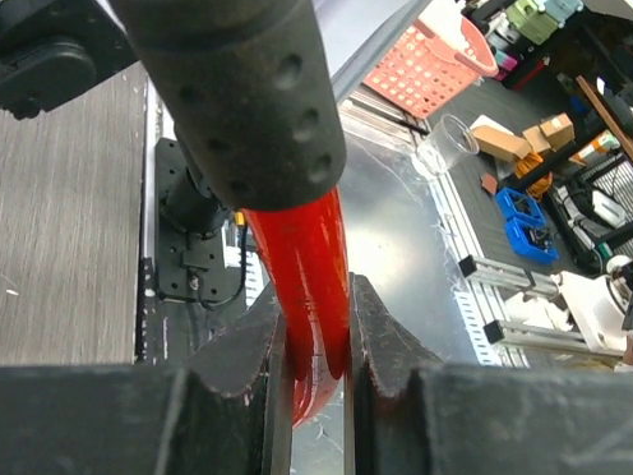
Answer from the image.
The point at 591,314 is how far from the point at 592,129 in m? Answer: about 2.840 meters
The point at 188,194 is how far from the point at 565,41 in m? Answer: about 4.796 meters
The point at 439,26 is how far from the point at 608,114 in m? Answer: about 2.134 meters
Please tell me the depth of the point at 565,41 as seen from the camera. Use m. Answer: about 4.316 meters
In this picture, how far from the camera is the point at 439,26 in m? Answer: about 0.863 meters
